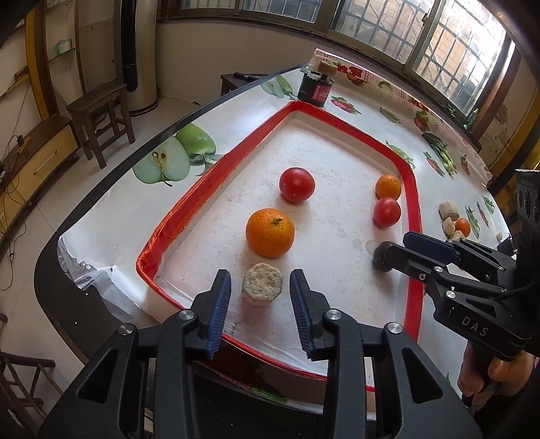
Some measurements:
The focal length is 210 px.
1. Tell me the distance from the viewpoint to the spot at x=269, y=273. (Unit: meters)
Around 0.121 m
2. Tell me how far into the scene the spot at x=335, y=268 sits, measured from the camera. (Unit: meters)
Around 0.162 m
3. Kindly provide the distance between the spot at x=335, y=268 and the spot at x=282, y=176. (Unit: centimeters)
Around 9.2 cm
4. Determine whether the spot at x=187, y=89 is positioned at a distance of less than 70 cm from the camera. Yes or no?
No
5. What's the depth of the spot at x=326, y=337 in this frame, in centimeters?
Around 6.8 cm
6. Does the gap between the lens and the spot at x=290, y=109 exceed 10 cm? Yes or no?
Yes
